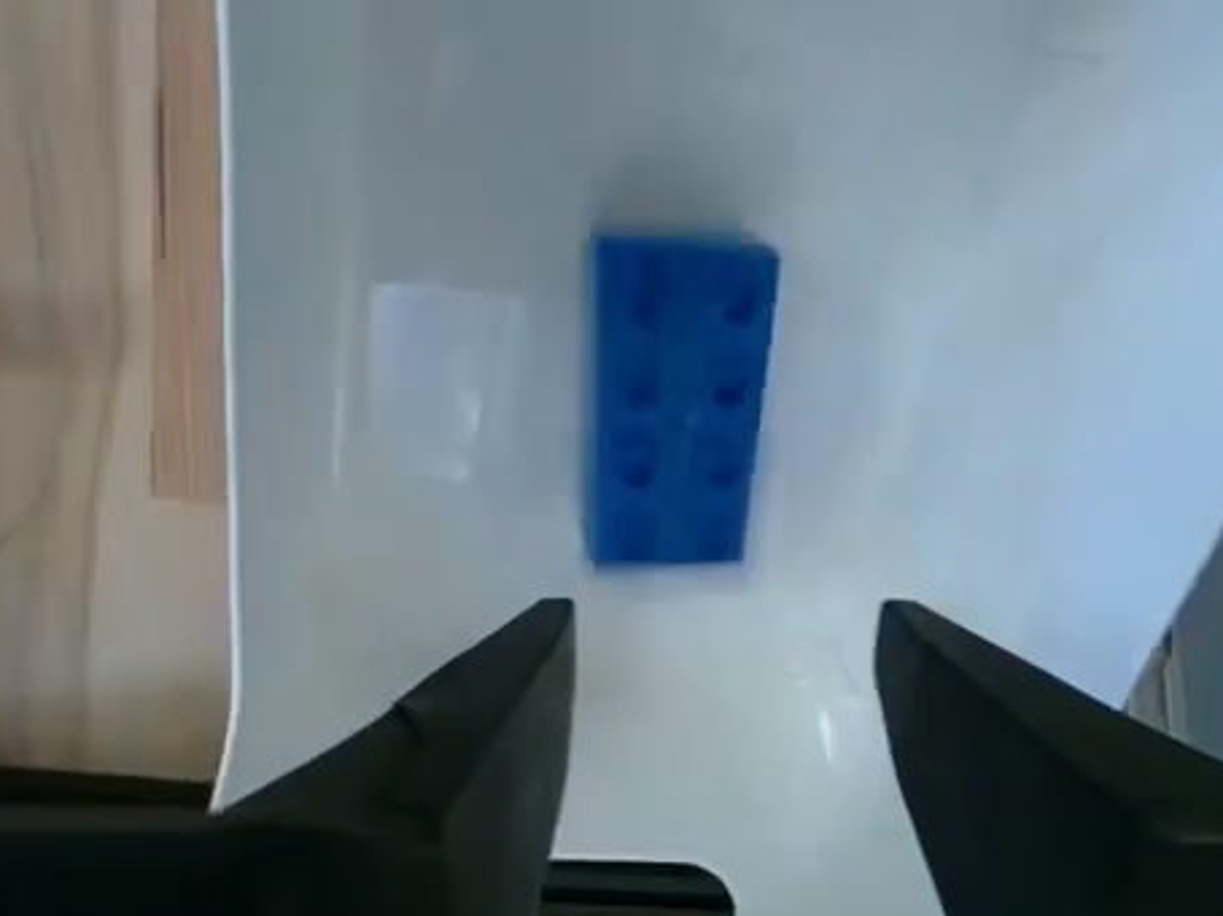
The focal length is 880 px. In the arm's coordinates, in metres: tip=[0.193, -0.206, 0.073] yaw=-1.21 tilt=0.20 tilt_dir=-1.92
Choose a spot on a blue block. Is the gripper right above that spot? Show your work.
Blue block: at (680, 400)
Spot straight below the gripper: (659, 427)
Offset right in the image: about 0.004 m
Offset up in the image: about 0.006 m
Image right, in the arm's axes = (cos(yaw), sin(yaw)) = (cos(-1.21), sin(-1.21)) = (0.353, -0.936)
Image up, in the arm's axes = (-sin(yaw), cos(yaw)) = (0.936, 0.353)
Move = offset right * image right + offset up * image up = 0.004 * (0.353, -0.936) + 0.006 * (0.936, 0.353) = (0.007, -0.002) m
New position = tip + move = (0.193, -0.206) + (0.007, -0.002) = (0.200, -0.208) m
Distance to move = sqrt(0.007^2 + (-0.002)^2) = 0.007 m
Lined up (within 0.02 m)? 0.007 < 0.02, so yes
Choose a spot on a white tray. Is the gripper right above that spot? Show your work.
White tray: at (1086, 324)
Spot straight below the gripper: (659, 427)
Offset right in the image: about 0.094 m
Offset up in the image: about 0.014 m
Image right, in the arm's axes = (cos(yaw), sin(yaw)) = (cos(-1.21), sin(-1.21)) = (0.353, -0.936)
Image up, in the arm's axes = (-sin(yaw), cos(yaw)) = (0.936, 0.353)
Move = offset right * image right + offset up * image up = 0.094 * (0.353, -0.936) + 0.014 * (0.936, 0.353) = (0.046, -0.083) m
New position = tip + move = (0.193, -0.206) + (0.046, -0.083) = (0.239, -0.289) m
Distance to move = sqrt(0.046^2 + (-0.083)^2) = 0.095 m
Lined up (within 0.02 m)? 0.095 >= 0.02, so no
